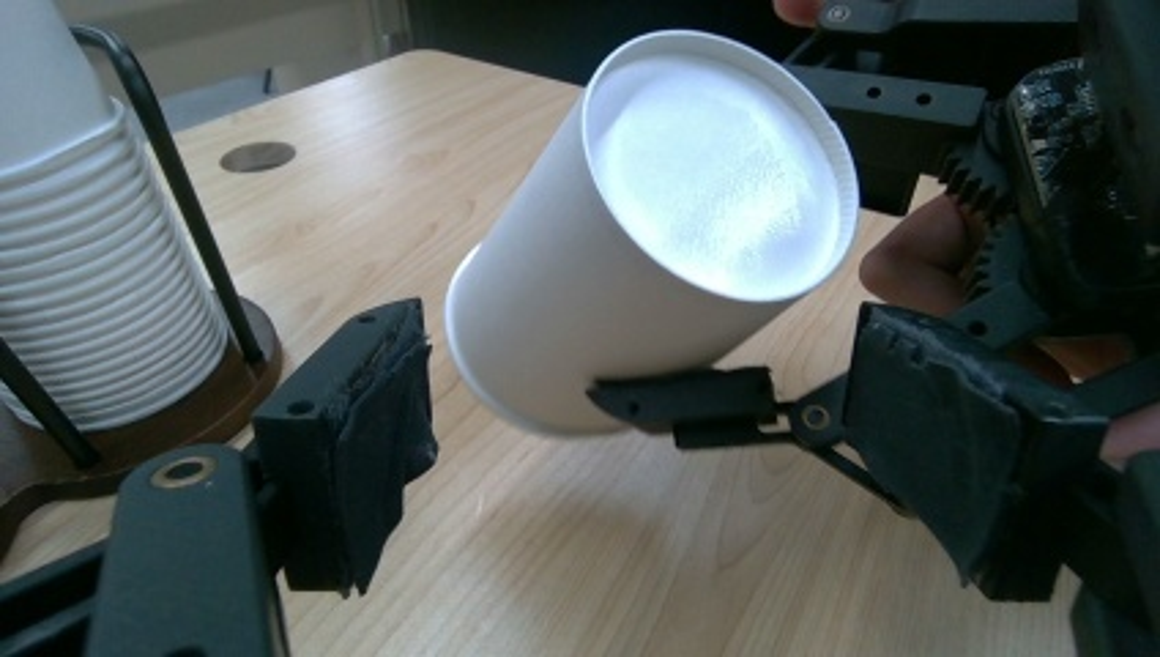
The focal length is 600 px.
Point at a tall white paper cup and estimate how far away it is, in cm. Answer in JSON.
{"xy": [679, 220], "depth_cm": 11.1}
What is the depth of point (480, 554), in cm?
19.6
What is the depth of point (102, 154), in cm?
18.1
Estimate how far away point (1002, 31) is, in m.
0.12
